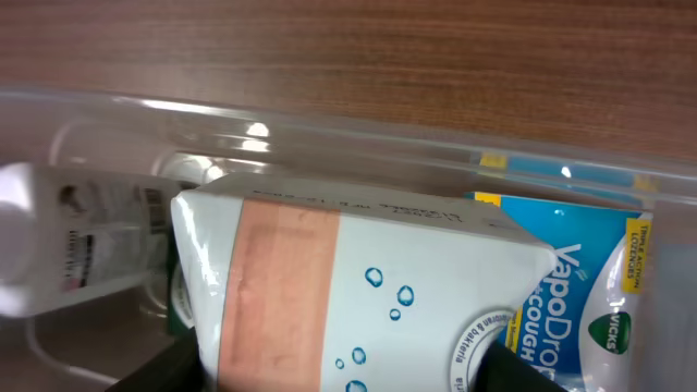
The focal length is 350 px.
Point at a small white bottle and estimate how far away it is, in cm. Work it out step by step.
Pixel: (85, 222)
Edges: (89, 171), (89, 298)
Span in the image = 298 - 171 = 127 px
Physical span ≈ 5.8 cm
Depth = focal length * physical span / span in the image = 350 * 5.8 / 127 = 16.0 cm
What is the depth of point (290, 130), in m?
0.225
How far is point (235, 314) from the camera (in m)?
0.068
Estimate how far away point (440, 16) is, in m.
0.212
